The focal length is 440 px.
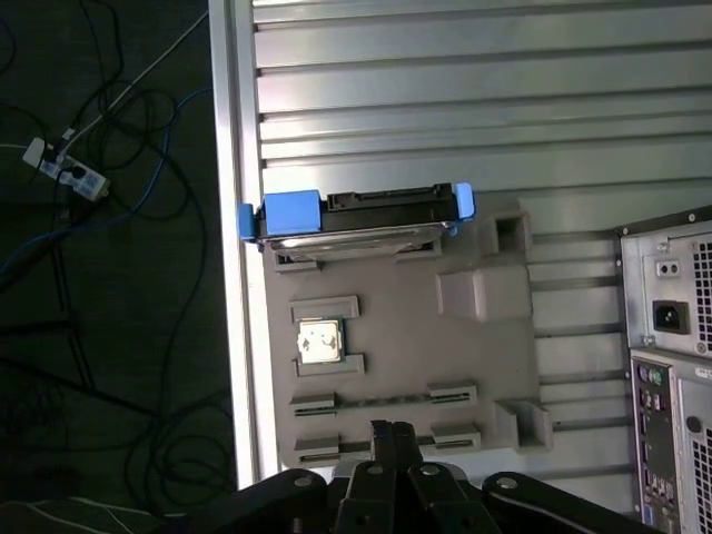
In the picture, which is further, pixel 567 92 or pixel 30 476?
pixel 30 476

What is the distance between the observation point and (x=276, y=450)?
36.7 cm

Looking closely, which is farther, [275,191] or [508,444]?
[275,191]

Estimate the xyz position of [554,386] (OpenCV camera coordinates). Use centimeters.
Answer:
(16.7, 9.6, 36.8)

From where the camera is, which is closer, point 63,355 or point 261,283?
point 261,283

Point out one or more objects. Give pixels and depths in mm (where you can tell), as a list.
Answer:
- processor chip (320,342): 349 mm
- disk (356,226): 217 mm
- cables (136,208)
- grey fixture tray (490,368): 361 mm
- worktop (445,100): 374 mm

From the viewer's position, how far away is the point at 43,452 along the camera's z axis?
1.155m

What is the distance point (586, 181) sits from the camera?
1.225ft

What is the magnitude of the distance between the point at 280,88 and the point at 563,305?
0.302 meters

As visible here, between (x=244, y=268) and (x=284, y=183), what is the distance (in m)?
0.080

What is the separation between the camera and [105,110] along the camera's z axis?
1176 millimetres

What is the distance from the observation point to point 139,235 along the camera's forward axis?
3.841ft

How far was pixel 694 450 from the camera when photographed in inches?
11.62

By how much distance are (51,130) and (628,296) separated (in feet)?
4.521

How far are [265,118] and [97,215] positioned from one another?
1006 millimetres

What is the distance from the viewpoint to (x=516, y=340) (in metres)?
0.363

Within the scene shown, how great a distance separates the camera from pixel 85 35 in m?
1.177

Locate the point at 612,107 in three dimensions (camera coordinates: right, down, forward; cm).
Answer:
(22.1, -14.2, 37.6)
